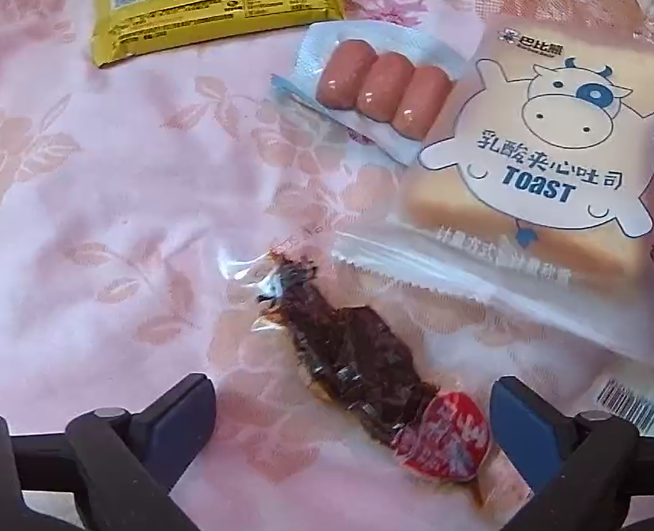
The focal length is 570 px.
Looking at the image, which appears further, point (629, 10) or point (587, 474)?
point (629, 10)

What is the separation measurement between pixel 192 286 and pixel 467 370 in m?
0.09

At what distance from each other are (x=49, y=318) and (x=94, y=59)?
114 millimetres

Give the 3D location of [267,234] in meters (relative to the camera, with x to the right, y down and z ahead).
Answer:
(-0.020, -0.010, 0.188)

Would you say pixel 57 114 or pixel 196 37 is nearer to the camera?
pixel 57 114

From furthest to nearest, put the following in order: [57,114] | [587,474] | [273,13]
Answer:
1. [273,13]
2. [57,114]
3. [587,474]

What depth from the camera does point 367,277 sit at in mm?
185

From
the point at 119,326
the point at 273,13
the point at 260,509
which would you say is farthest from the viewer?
the point at 273,13

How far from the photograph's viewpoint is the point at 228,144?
0.651 feet

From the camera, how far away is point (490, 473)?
14.7 centimetres

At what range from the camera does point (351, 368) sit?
0.514 feet

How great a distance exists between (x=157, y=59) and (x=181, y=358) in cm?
12.5

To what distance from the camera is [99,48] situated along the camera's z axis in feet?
0.71

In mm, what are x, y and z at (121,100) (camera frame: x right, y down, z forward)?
(-79, -63, 203)

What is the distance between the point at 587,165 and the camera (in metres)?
0.16

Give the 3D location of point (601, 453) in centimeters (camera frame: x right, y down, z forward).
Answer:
(4.4, 3.1, 8.2)

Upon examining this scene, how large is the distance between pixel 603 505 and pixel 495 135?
0.428 feet

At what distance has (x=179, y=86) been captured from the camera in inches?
8.23

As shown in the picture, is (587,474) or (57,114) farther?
(57,114)

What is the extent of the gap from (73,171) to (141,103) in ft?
0.12

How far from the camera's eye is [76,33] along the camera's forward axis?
225mm

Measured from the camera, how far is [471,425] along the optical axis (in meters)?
0.15

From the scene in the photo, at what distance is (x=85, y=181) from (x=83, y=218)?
0.047 ft
